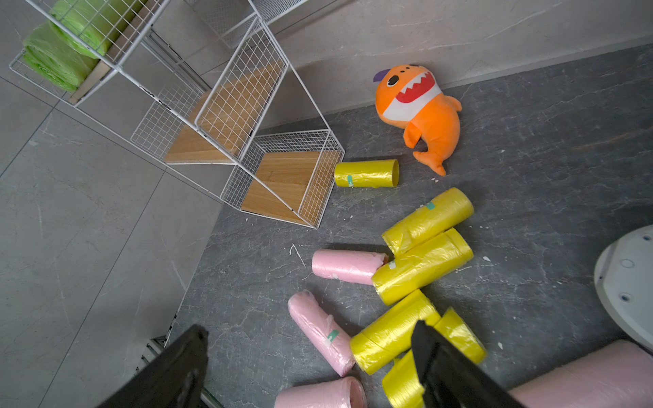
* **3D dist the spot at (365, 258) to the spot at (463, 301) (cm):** 15
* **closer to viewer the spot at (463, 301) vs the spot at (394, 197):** spot at (463, 301)
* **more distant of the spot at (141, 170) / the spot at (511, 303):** spot at (141, 170)
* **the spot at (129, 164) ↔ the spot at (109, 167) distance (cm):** 4
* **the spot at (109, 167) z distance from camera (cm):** 59
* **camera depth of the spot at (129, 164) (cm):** 62
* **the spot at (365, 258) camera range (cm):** 39
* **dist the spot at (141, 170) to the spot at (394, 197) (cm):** 68
